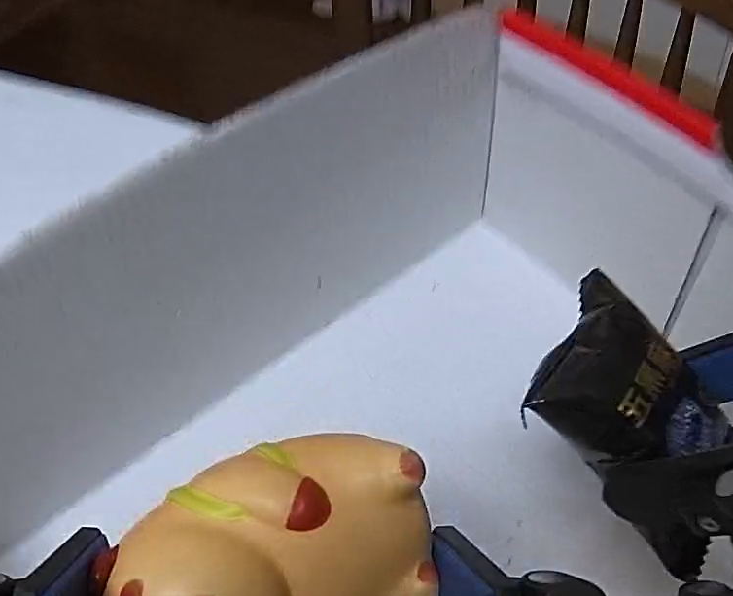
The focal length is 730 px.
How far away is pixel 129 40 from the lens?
6.535ft

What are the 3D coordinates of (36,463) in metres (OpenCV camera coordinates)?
(-0.106, 0.052, 0.213)

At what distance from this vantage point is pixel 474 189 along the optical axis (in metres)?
0.31

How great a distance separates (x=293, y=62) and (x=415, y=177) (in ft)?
5.52

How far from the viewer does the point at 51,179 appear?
36.4 cm

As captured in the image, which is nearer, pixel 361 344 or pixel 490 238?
pixel 361 344

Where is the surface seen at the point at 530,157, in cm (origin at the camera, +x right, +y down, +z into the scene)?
(6.6, -5.6, 28.1)

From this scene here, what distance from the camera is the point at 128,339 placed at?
215 millimetres

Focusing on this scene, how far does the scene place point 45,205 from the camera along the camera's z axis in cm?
34.9

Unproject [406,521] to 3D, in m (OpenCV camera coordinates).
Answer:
(0.008, 0.043, 0.136)

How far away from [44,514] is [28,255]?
106mm

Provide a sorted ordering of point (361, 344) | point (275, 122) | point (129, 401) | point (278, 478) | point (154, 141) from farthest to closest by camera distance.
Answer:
point (154, 141) → point (361, 344) → point (129, 401) → point (275, 122) → point (278, 478)

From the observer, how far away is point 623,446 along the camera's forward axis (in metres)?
0.17

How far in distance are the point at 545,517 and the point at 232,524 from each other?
5.63 inches

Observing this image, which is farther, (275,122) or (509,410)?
(509,410)

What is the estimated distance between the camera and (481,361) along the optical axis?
27.8 cm

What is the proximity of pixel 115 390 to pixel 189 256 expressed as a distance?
0.05 metres

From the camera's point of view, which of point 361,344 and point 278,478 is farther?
point 361,344

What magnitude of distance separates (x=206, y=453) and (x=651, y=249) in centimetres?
17.9

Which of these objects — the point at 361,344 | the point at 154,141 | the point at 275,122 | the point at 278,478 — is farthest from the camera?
the point at 154,141

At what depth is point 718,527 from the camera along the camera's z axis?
13.7 cm

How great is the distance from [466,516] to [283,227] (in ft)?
0.37

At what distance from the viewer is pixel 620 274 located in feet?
0.90
